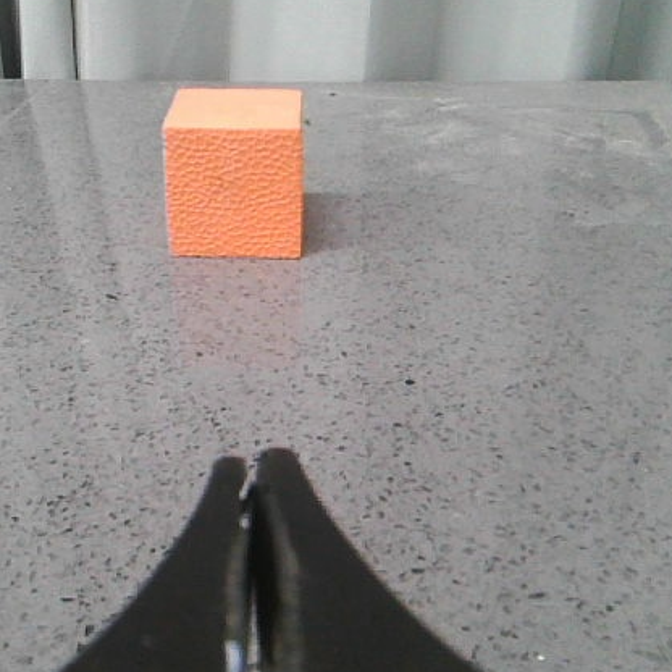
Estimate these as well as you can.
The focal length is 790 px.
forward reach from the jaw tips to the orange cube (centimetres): 24.1
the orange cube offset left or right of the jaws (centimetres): left 1.3
